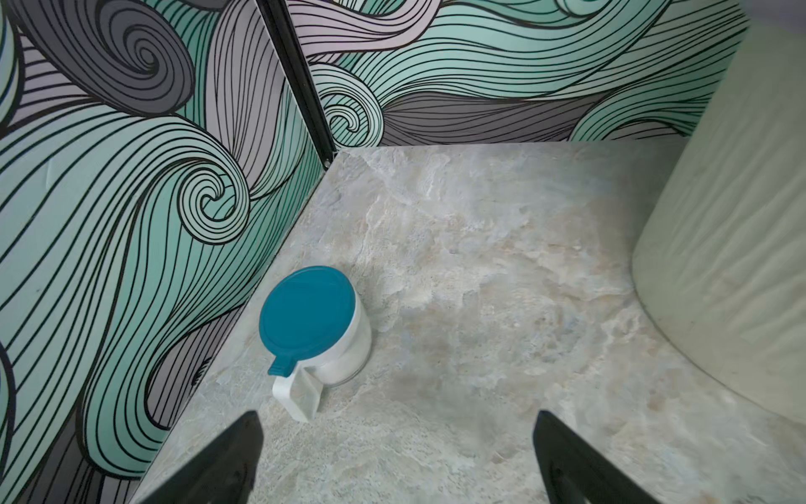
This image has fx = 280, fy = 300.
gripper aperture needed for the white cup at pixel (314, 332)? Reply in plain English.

The white cup at pixel (314, 332): about 10.4 centimetres.

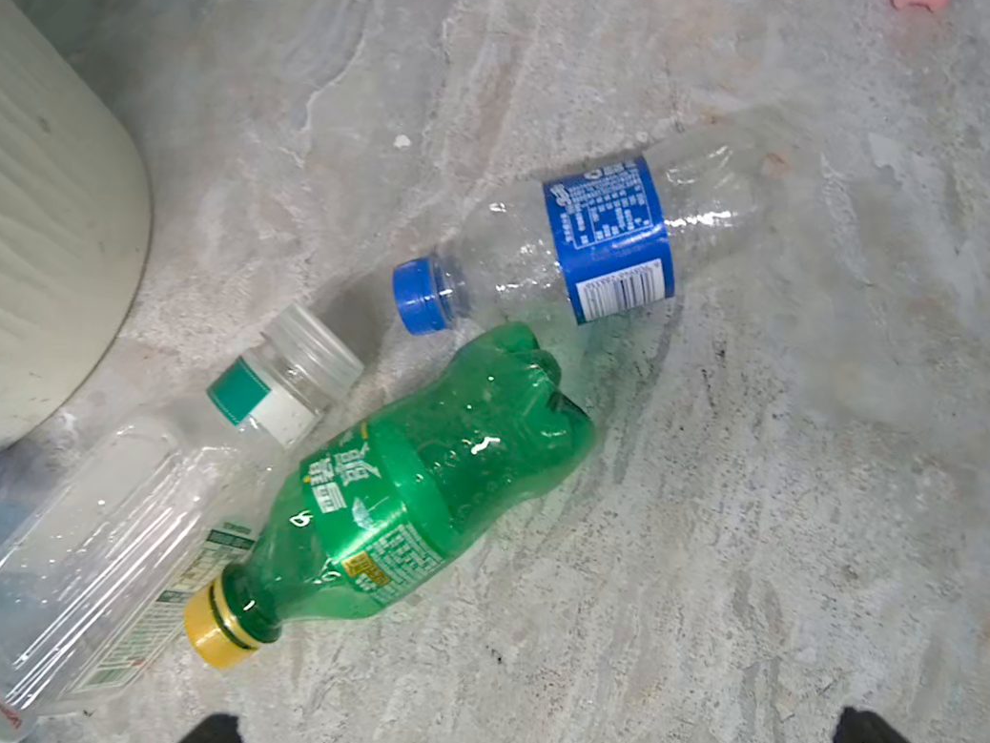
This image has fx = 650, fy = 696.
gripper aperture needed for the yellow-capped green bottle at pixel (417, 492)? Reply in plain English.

The yellow-capped green bottle at pixel (417, 492): about 5.8 centimetres.

